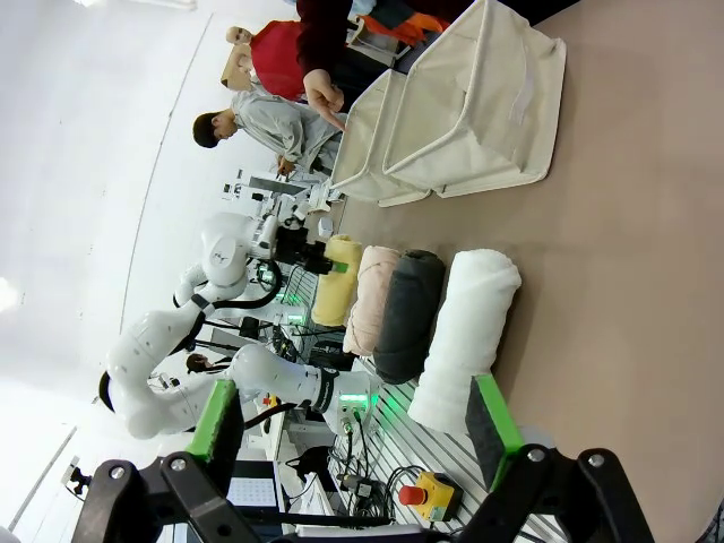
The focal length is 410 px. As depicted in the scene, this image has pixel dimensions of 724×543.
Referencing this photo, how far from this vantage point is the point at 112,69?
4.00 meters

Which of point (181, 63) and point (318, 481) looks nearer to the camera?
point (318, 481)

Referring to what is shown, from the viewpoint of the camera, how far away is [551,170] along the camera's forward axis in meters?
0.45

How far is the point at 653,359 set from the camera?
0.28 metres

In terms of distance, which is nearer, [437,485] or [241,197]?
[437,485]

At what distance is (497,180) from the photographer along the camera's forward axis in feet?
1.73

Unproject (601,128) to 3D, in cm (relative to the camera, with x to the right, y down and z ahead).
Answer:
(26.1, -16.6, 37.7)

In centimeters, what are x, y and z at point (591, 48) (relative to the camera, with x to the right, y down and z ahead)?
(28.3, -28.8, 39.9)

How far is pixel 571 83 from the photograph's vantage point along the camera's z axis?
43.0 cm

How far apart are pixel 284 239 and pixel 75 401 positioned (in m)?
4.35

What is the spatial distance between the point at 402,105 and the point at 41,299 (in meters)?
5.38

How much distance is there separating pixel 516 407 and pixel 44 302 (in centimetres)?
556.6

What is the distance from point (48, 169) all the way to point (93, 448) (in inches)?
132.71

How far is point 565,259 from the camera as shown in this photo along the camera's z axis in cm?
40.4

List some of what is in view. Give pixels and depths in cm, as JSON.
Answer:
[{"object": "white towel", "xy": [464, 328], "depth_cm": 43.5}]

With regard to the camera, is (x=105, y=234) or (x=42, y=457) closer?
(x=42, y=457)

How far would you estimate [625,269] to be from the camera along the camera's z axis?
1.069 ft

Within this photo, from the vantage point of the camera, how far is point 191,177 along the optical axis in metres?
4.71
